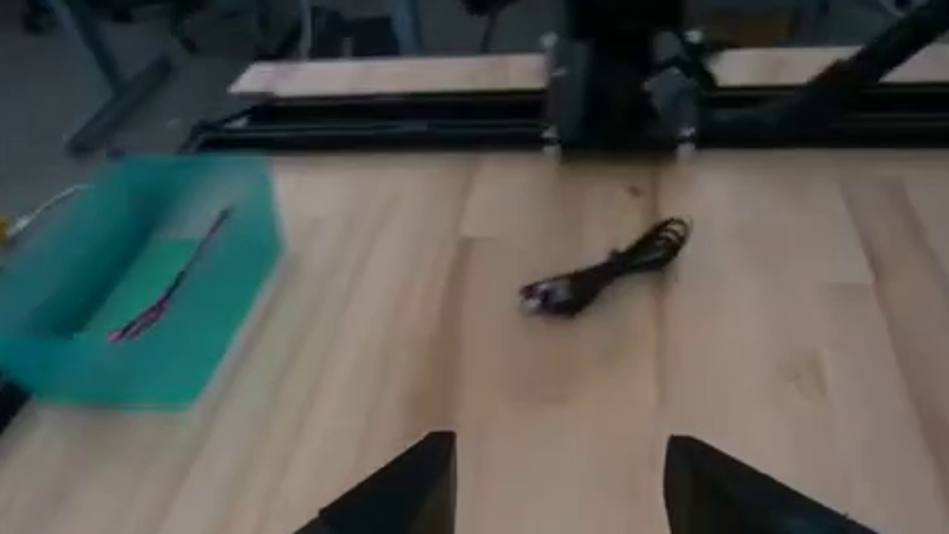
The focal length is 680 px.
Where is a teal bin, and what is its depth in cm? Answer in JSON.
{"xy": [122, 276], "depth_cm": 48.4}
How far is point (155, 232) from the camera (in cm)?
51.3
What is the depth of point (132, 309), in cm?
46.3
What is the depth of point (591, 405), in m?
0.382
